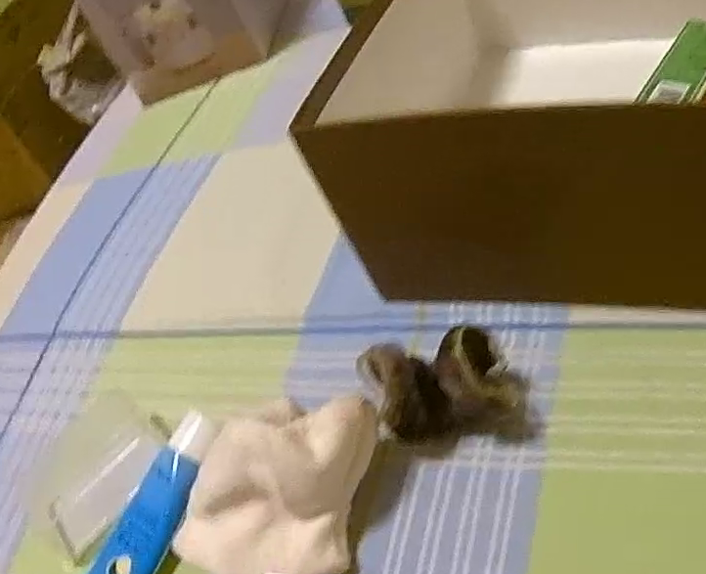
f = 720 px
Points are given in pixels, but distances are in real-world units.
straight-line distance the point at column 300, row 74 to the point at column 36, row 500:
39 centimetres
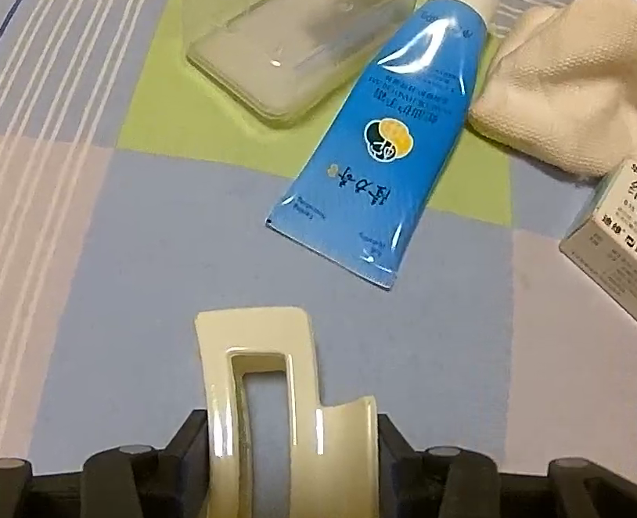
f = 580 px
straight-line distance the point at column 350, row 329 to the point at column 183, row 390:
5 centimetres
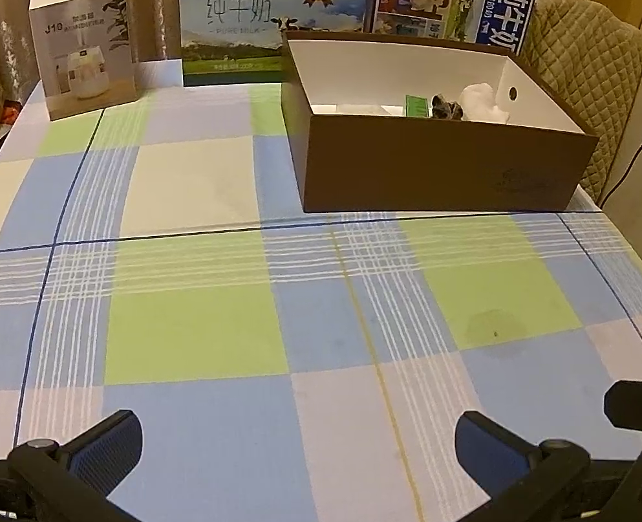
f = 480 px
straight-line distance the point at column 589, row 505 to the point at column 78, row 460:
11 centimetres
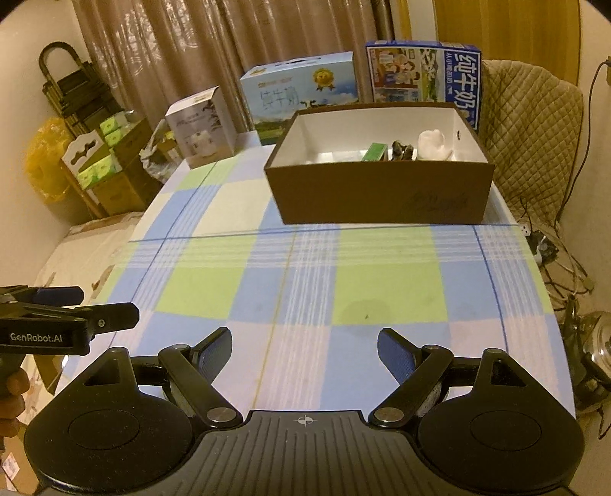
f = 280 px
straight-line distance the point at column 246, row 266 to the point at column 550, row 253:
85 centimetres
